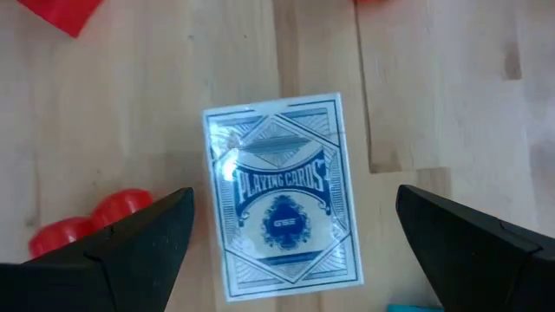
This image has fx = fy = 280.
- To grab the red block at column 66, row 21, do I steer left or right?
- left
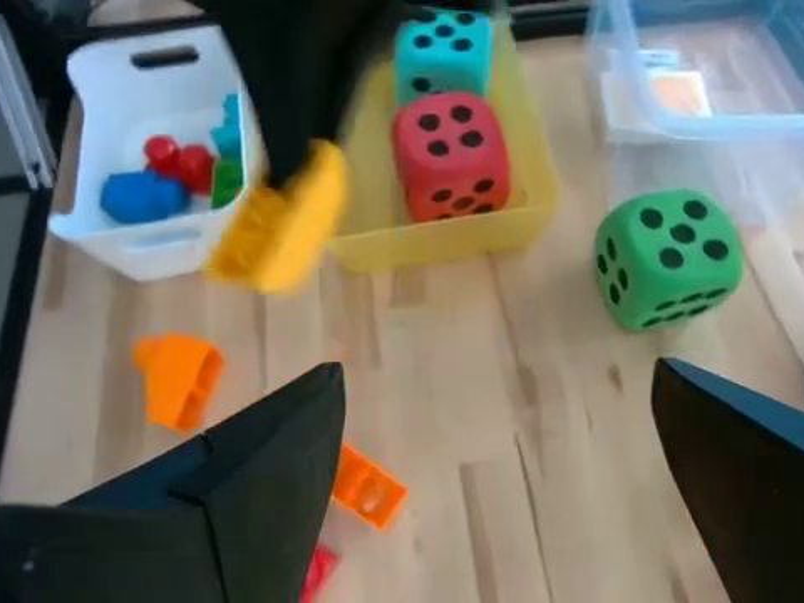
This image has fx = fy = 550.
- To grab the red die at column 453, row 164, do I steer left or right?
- left
